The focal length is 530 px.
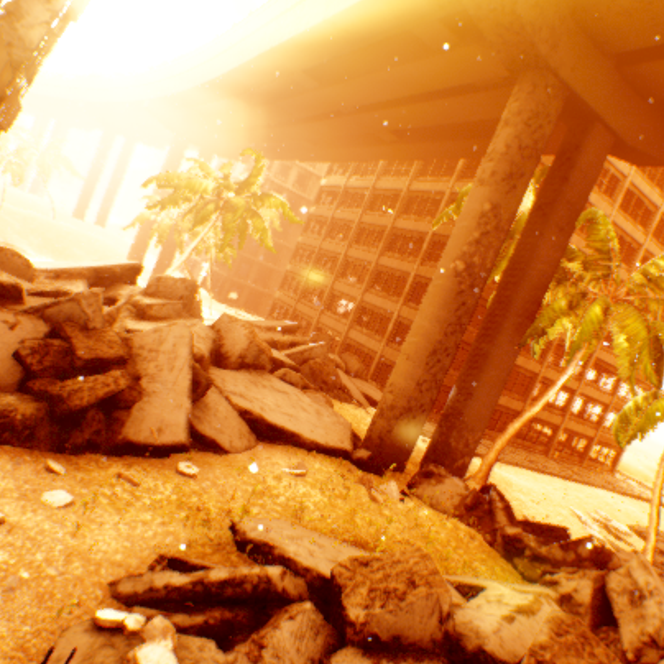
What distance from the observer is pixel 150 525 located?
8.75 meters

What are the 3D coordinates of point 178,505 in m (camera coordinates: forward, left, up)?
(9.81, 2.82, -3.22)

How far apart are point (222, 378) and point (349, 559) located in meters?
9.46

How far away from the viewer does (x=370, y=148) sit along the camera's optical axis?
3661 cm

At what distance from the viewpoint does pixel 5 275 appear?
12480mm

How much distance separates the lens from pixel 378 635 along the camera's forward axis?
6015 millimetres

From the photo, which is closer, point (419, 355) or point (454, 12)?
point (419, 355)

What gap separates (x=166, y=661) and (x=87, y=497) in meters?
4.49

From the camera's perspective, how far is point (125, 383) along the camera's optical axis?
35.7ft

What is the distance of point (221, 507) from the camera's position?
403 inches

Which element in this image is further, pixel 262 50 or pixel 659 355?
pixel 262 50

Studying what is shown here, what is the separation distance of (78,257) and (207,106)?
23.3 m

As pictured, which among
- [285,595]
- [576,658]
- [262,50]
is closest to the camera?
[576,658]

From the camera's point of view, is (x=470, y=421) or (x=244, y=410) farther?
(x=470, y=421)

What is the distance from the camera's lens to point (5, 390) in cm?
1010

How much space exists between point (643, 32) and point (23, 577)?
18976mm

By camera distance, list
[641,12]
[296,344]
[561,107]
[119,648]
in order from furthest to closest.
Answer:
[296,344]
[561,107]
[641,12]
[119,648]

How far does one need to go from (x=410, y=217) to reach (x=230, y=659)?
36024 millimetres

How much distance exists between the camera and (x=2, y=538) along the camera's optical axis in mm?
6981

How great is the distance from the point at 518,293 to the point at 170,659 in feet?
51.9

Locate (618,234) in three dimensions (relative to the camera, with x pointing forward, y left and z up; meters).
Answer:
(37.45, -20.91, 7.09)

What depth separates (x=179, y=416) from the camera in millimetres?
11809

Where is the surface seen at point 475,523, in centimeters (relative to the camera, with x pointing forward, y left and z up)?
(1407, -395, -524)
